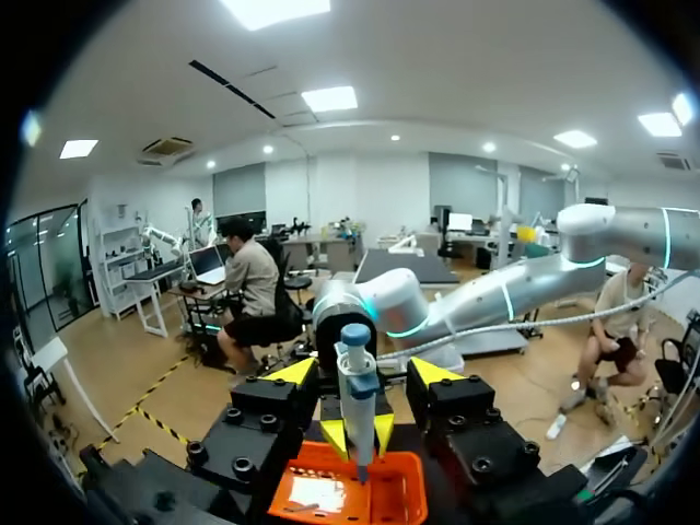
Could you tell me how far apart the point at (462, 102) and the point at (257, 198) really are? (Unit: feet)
15.2
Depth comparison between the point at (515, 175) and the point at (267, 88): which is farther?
point at (515, 175)
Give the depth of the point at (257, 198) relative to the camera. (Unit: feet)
16.0
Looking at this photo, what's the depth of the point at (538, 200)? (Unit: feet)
14.0
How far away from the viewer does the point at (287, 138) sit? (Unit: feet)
10.6
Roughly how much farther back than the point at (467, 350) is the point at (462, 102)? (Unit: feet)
1.0
